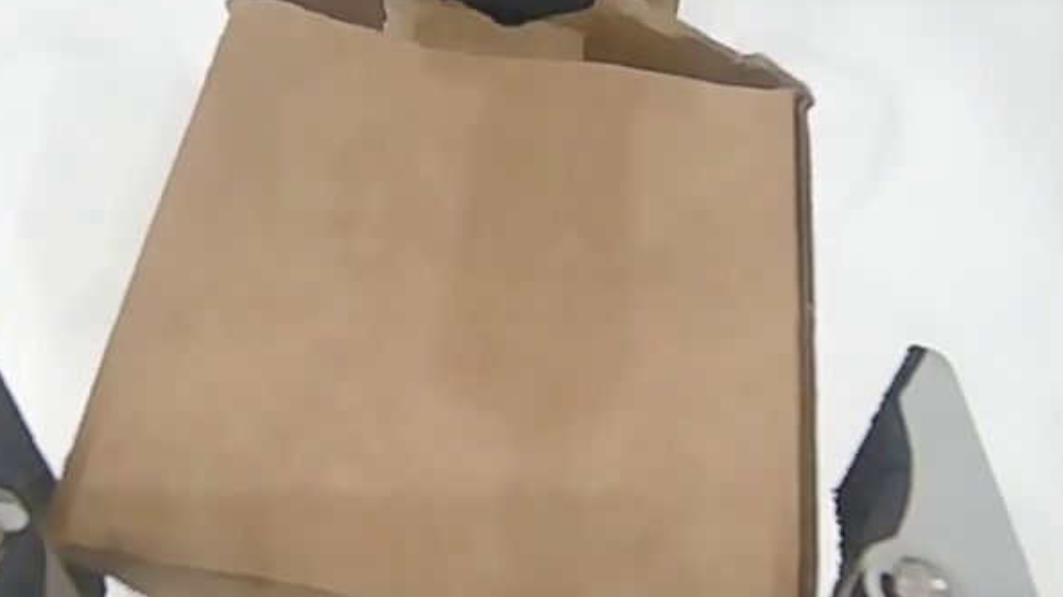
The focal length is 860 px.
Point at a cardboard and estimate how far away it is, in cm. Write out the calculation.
Pixel: (454, 377)
Edges: (146, 239), (811, 412)
Size in pixels = √((811 - 146)² + (412 - 239)²) = 687 px
Real size ≈ 8.4 cm
Depth = focal length × real size / size in pixels = 860 × 8.4 / 687 = 10.5 cm
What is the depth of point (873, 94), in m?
0.228
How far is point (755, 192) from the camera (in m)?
0.114
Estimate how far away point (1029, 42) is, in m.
0.240
